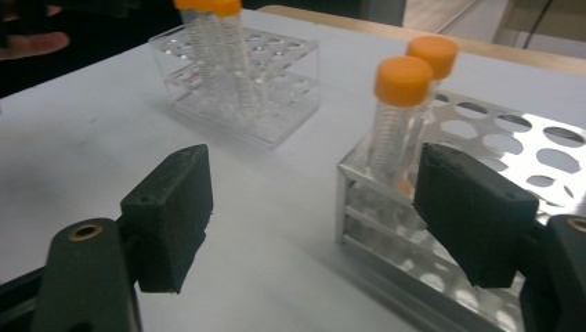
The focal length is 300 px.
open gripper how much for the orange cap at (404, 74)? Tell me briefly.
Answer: I'd estimate 1.9 centimetres.
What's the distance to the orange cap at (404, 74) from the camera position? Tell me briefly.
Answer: Somewhere near 11.3 centimetres.
